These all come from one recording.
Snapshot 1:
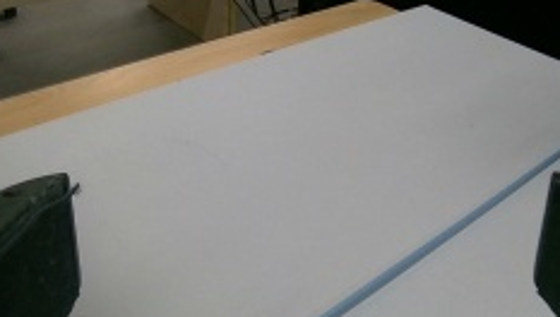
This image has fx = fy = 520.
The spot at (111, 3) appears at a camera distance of 2170 millimeters.
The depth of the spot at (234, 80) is 534 millimeters.
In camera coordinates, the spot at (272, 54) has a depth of 589 millimeters.
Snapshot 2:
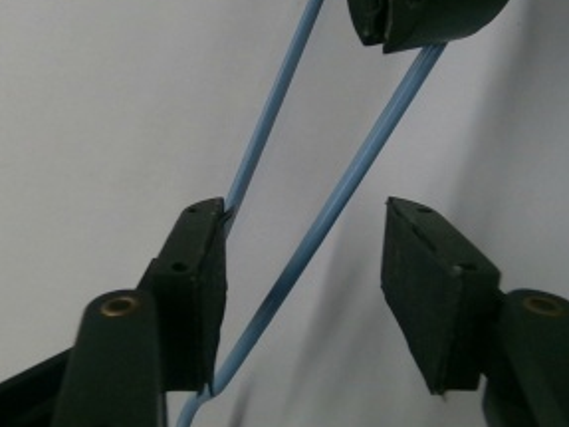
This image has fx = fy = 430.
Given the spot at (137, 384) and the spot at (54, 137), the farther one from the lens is the spot at (54, 137).
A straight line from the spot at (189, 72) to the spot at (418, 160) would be 117 millimeters long.
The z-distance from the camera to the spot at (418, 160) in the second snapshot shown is 141 millimeters.
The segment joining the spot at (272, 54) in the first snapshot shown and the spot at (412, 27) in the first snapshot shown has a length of 198 millimeters.
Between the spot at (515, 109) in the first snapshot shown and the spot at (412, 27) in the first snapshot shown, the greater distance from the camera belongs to the spot at (412, 27) in the first snapshot shown.
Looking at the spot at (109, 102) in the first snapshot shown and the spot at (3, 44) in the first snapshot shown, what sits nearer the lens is the spot at (109, 102) in the first snapshot shown.
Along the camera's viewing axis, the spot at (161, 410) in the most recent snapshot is 51 millimeters out.
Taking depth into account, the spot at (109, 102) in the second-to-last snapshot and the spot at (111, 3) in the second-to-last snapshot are 1841 millimeters apart.
